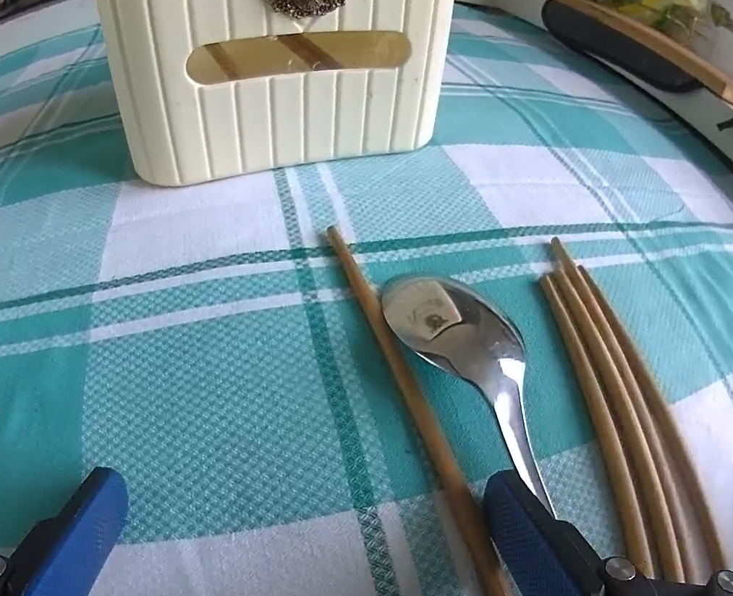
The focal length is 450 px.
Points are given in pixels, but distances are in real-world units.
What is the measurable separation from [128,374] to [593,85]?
1.606 ft

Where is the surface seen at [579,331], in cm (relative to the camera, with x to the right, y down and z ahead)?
(8.1, 1.1, 15.6)

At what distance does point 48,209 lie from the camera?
0.582 ft

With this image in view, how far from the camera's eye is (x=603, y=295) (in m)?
0.169

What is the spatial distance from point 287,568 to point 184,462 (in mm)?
41

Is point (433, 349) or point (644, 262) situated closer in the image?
point (433, 349)

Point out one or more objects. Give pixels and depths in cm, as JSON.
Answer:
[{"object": "spoon", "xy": [459, 333], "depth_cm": 13.1}]

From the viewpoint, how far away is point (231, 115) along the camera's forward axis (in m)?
0.175

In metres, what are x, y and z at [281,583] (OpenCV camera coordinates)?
(-0.019, 0.069, 0.091)

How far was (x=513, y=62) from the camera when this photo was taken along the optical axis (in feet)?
1.286

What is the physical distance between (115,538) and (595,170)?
302 millimetres

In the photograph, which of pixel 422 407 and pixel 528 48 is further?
pixel 528 48

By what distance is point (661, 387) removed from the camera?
0.474 feet

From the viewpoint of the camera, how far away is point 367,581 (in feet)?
0.306

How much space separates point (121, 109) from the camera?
0.165 meters

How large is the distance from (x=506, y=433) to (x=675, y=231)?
0.201m

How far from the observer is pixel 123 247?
16.3 cm

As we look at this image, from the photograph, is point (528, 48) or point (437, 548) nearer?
point (437, 548)
